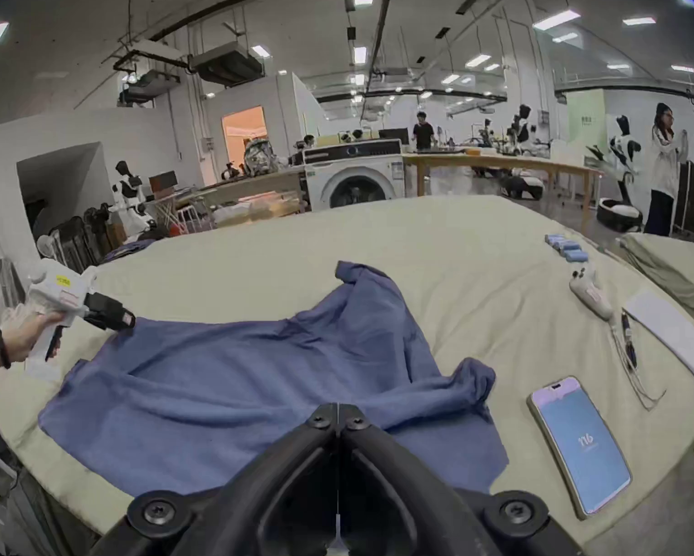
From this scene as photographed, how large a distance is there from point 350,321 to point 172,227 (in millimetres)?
4881

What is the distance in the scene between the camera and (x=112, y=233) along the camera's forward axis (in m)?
3.426

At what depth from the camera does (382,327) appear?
1.066ft

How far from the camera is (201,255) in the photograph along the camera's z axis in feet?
2.560

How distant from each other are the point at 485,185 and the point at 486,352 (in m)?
5.992

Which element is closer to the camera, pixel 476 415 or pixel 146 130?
pixel 476 415

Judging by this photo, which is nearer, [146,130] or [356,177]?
[356,177]

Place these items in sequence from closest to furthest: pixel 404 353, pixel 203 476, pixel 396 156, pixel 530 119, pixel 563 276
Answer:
pixel 203 476, pixel 404 353, pixel 563 276, pixel 396 156, pixel 530 119

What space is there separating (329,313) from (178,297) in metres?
0.395

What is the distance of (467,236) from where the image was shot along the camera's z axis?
0.628 metres

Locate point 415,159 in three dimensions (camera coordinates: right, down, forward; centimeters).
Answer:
(42.8, -73.2, 146.5)

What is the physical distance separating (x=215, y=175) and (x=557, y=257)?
7.028 m

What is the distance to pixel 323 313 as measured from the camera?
0.379 metres

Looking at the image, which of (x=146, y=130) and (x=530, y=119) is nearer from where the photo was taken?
(x=530, y=119)

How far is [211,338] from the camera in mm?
374

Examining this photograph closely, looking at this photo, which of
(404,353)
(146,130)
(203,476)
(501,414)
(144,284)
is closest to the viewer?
(203,476)

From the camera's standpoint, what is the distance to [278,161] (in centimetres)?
171.7

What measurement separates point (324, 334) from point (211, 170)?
685.2 cm

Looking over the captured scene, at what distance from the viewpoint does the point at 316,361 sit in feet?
1.018

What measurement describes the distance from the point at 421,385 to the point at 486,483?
0.387 feet

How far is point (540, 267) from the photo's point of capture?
0.445m

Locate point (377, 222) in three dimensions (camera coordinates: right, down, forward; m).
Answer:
(0.097, -0.177, 0.811)

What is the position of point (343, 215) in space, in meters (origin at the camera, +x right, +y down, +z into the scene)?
(-0.012, -0.235, 0.959)
